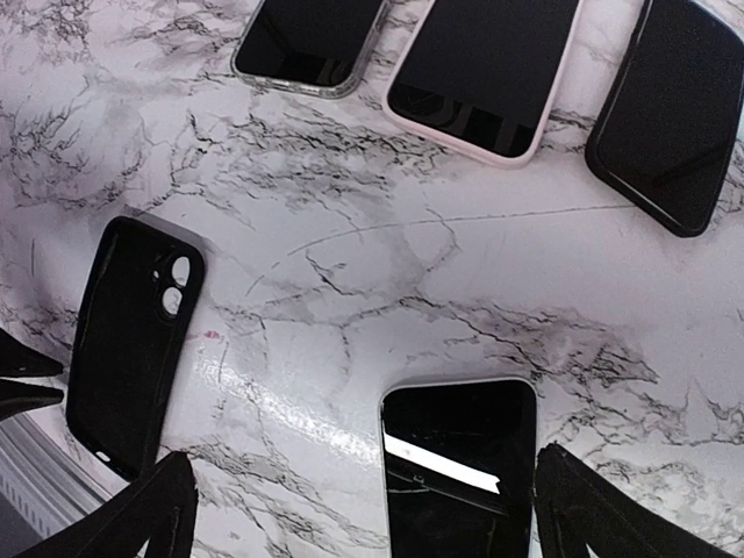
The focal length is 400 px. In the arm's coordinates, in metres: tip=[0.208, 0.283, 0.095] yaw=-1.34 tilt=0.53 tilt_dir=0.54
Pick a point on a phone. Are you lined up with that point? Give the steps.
Phone: pixel (458, 464)
Spot straight below the gripper: (396, 403)
Error right in the picture: about 0.028 m
Error up in the picture: about -0.029 m
Picture right, in the arm's axes = (cos(yaw), sin(yaw)) = (cos(-1.34), sin(-1.34)) = (0.229, -0.973)
Picture up, in the arm's axes = (-sin(yaw), cos(yaw)) = (0.973, 0.229)
Move = error right * picture right + error up * picture up = 0.028 * (0.229, -0.973) + (-0.029) * (0.973, 0.229) = (-0.022, -0.034) m
New position = tip + move = (0.208, 0.283) + (-0.022, -0.034) = (0.186, 0.249) m
Length of the move = sqrt((-0.022)^2 + (-0.034)^2) = 0.040 m
Lined up (within 0.02 m)? 0.040 >= 0.02, so no
